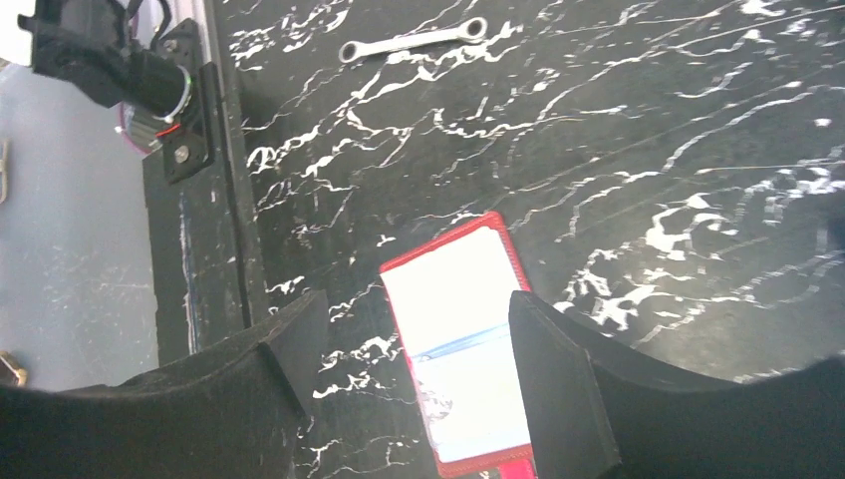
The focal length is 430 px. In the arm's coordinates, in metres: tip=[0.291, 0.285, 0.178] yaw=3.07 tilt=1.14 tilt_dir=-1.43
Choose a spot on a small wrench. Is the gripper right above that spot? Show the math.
Small wrench: pixel (470, 30)
Going straight down, the gripper lands at: (517, 319)
Error right in the picture ≈ -0.021 m
Error up in the picture ≈ 0.227 m
Picture right, in the arm's axes = (cos(yaw), sin(yaw)) = (cos(3.07), sin(3.07)) = (-0.997, 0.072)
Picture up, in the arm's axes = (-sin(yaw), cos(yaw)) = (-0.072, -0.997)
Move = error right × picture right + error up × picture up = -0.021 × (-0.997, 0.072) + 0.227 × (-0.072, -0.997) = (0.005, -0.228) m
Goal = tip + move = (0.291, 0.285) + (0.005, -0.228) = (0.296, 0.057) m
Length of the move = √(0.005² + (-0.228)²) = 0.228 m
Lined up (within 0.02 m)? 0.228 ≥ 0.02, so no
